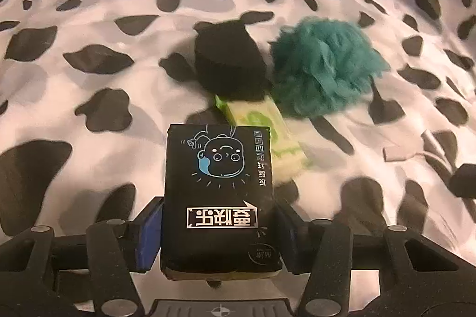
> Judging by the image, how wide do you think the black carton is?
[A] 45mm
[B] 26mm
[A]
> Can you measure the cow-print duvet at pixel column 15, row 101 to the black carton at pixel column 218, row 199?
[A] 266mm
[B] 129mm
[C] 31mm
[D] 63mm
[A]
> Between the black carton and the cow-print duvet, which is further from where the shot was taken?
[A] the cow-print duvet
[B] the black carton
[A]
